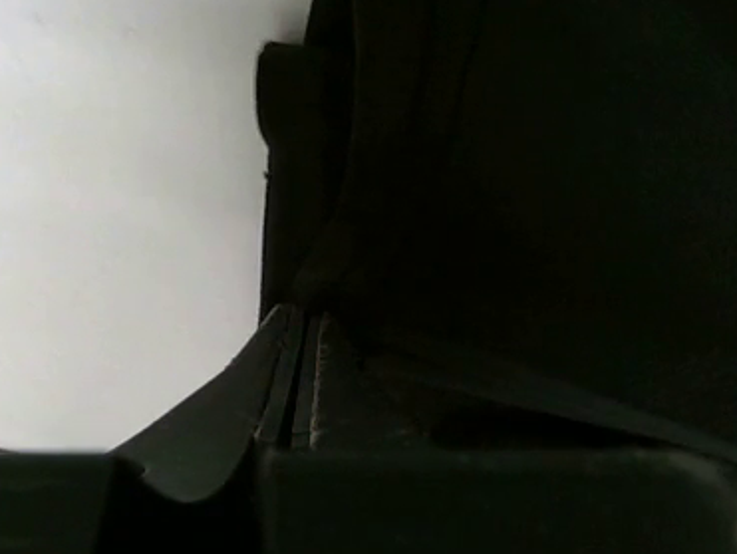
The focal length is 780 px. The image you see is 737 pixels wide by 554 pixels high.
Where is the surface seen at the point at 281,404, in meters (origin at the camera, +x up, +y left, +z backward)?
(-0.016, 0.011, -0.096)

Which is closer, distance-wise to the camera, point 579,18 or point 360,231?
point 579,18

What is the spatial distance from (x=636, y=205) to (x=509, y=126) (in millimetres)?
27

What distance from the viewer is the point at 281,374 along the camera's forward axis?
4.23 inches

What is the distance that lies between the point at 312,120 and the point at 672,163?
6.1 centimetres

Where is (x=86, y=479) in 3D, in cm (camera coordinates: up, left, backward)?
(-0.9, 1.3, -3.5)

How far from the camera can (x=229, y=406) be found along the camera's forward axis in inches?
3.74

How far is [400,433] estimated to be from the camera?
8.7 centimetres

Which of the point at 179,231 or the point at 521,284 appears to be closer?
the point at 521,284

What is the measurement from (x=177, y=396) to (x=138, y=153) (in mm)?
116

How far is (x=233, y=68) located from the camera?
0.141 metres

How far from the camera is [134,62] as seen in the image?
14.6 cm

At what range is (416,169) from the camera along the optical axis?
0.140 m

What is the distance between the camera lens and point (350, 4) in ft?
0.393

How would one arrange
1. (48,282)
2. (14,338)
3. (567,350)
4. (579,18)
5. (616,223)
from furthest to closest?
(14,338), (48,282), (567,350), (616,223), (579,18)

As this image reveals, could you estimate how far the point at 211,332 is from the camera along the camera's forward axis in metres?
0.222

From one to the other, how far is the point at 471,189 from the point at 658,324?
47 mm

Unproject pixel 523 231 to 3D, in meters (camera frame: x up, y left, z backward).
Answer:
(0.009, -0.029, -0.145)

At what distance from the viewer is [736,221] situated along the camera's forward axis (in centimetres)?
13.5

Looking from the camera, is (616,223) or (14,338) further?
(14,338)

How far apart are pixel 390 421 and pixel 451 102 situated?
61 mm

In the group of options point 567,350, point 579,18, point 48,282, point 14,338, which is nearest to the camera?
point 579,18

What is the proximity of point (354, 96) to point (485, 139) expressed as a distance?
0.024 meters
